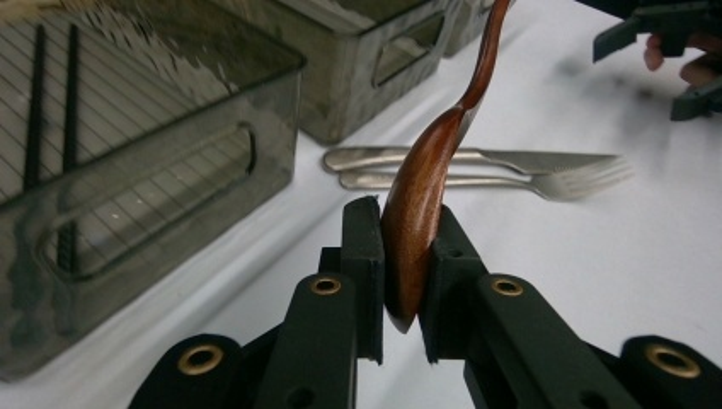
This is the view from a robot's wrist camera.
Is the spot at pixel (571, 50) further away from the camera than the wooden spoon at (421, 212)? Yes.
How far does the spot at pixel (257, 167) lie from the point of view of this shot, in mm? About 176 mm.
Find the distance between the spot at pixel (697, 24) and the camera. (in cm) About 30.0 cm.
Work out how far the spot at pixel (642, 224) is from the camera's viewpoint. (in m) About 0.249 m.
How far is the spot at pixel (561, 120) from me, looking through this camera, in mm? About 311 mm.
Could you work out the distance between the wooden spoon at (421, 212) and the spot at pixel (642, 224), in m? About 0.242 m.
